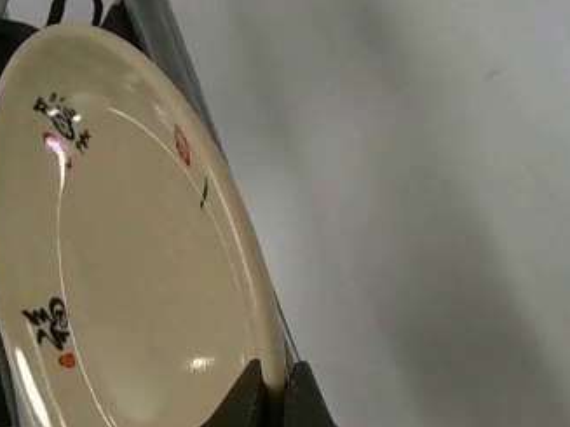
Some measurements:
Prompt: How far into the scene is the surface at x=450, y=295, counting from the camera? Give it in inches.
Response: 14.0 in from the camera.

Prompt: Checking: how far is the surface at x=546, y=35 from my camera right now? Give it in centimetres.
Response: About 32.4 cm from the camera.

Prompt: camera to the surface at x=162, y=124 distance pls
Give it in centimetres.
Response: Estimated at 16.3 cm.

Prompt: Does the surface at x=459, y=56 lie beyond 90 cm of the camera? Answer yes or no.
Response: no

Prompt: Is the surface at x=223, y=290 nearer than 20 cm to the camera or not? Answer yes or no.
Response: yes

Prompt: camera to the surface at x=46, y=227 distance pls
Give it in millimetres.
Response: Approximately 220 mm.

